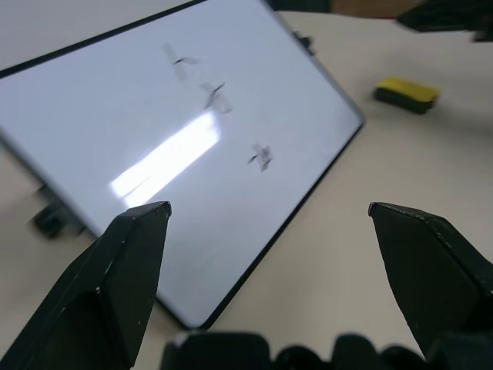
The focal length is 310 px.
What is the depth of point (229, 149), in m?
0.235
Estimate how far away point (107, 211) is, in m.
0.173
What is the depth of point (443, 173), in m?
0.292
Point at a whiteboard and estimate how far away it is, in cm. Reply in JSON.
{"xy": [139, 139], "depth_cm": 20.0}
